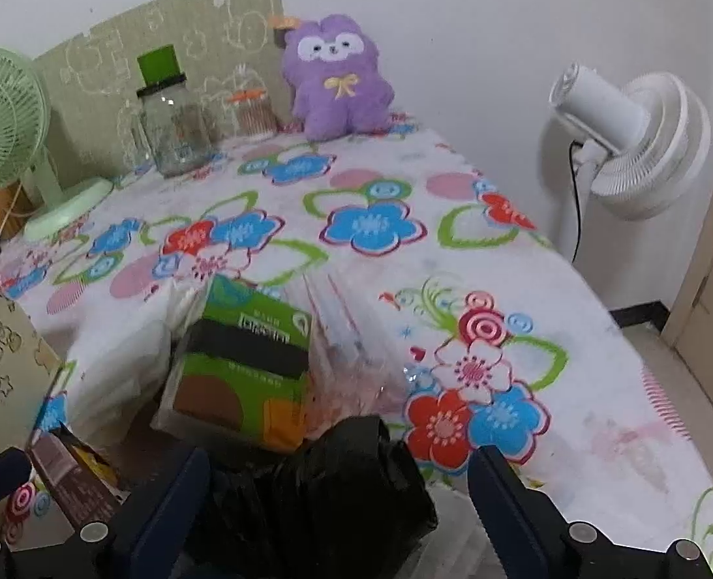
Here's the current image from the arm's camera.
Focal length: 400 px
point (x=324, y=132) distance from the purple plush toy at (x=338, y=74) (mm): 84
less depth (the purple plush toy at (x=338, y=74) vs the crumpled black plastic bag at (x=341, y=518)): crumpled black plastic bag
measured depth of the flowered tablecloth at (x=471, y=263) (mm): 259
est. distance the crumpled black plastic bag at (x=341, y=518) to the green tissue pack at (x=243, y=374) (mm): 70
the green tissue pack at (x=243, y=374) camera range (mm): 145
